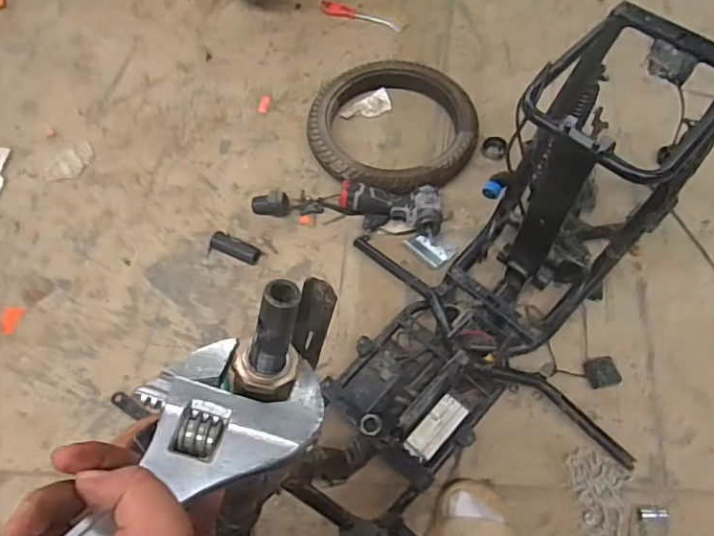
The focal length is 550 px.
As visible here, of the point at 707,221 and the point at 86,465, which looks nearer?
the point at 86,465

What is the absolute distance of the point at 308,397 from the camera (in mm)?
365

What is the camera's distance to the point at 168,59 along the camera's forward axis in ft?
4.506

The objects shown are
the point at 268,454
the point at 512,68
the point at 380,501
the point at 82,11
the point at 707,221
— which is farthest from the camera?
the point at 82,11

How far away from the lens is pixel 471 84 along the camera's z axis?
4.296ft

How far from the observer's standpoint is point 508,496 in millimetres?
875

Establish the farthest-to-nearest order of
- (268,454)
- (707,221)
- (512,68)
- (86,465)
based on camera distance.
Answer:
1. (512,68)
2. (707,221)
3. (268,454)
4. (86,465)

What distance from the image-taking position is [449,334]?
2.968ft

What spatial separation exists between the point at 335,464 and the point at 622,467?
0.480m

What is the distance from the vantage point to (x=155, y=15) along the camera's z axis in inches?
57.80

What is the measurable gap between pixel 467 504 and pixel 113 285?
0.756 metres

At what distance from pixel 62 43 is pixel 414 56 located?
90.4 cm

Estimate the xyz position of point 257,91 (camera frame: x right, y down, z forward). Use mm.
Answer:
(-235, -422, 1310)

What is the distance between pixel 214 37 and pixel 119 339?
2.703ft

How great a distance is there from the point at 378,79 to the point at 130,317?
74.9 centimetres

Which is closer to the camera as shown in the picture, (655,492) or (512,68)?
(655,492)

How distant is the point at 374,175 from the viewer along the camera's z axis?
1.117 metres

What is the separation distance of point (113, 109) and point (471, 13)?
921 mm

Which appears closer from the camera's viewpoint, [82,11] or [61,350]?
[61,350]

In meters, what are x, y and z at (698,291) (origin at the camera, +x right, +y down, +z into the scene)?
(0.657, 0.043, 1.046)

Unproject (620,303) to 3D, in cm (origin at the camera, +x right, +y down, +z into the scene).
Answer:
(49.0, 6.4, 101.3)

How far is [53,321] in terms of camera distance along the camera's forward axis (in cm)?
103.9

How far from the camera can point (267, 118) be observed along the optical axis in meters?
1.270
